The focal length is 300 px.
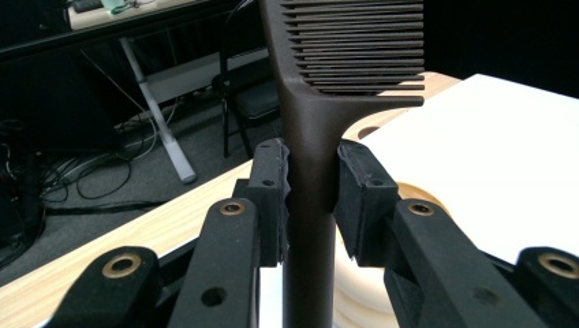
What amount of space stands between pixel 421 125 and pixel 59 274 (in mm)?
506

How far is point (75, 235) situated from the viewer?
1.278 m

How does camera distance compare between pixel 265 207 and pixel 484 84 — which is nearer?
pixel 265 207

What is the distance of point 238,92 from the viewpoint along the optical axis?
1.120m

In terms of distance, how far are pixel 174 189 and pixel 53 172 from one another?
2.469 ft

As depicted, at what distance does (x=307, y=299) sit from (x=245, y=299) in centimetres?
6.9

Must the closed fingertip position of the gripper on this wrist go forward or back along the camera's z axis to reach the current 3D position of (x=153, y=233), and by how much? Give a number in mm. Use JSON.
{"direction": "forward", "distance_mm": 260}

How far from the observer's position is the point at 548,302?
0.180ft

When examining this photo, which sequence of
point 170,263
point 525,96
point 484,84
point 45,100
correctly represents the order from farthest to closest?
point 45,100 → point 484,84 → point 525,96 → point 170,263

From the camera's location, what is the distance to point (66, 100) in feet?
4.423

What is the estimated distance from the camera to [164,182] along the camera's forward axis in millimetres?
1469

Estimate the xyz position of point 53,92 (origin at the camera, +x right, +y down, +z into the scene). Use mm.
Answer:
(-1060, -324, 1322)

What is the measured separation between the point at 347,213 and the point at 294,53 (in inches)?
2.24

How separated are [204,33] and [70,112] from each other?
2.814ft

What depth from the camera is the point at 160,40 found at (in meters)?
1.690

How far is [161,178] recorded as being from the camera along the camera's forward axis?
4.905ft

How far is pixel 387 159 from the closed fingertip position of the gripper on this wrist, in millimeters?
299

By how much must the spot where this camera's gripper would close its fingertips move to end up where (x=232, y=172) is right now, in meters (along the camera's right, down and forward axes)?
(-0.094, 0.011, 0.330)

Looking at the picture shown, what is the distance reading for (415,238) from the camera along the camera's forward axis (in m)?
0.063

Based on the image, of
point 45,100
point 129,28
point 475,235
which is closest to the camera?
point 475,235

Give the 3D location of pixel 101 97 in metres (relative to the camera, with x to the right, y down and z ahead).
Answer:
(-1.040, -0.368, 1.628)

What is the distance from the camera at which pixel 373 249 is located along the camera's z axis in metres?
0.082

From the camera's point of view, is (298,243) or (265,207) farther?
(298,243)

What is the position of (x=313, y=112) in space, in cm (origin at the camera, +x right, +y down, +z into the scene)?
(0.8, -1.7, 9.8)

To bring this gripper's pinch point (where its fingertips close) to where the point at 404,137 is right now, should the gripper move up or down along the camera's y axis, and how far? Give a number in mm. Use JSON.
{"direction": "up", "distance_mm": 40}

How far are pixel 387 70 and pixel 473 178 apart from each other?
0.313m

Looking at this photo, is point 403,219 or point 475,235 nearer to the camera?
point 403,219
